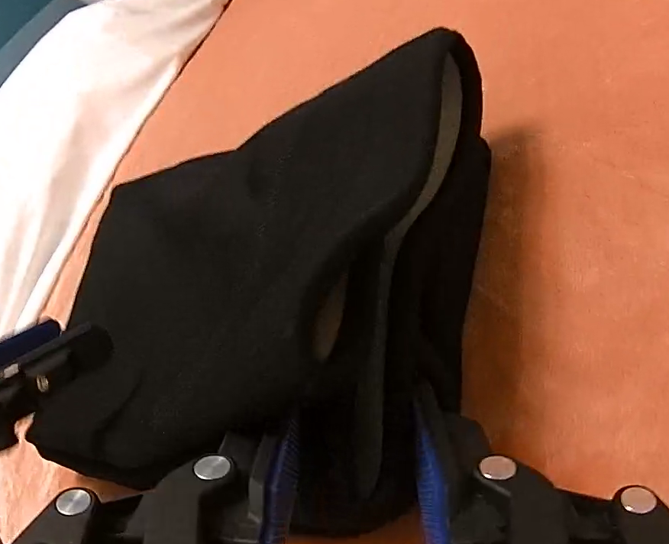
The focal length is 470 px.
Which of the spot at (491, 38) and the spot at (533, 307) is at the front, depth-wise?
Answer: spot at (533, 307)
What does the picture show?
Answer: Gripper fingers are at a folded black cloth item lying on an orange surface, with white fabric at the upper left.
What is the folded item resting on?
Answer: The folded black item is resting on an orange surface.
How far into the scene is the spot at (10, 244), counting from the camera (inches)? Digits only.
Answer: 30.8
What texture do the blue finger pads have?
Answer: Fine ridges
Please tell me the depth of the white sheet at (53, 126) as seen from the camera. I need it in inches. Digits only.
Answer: 34.4
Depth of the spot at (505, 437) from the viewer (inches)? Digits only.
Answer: 5.2
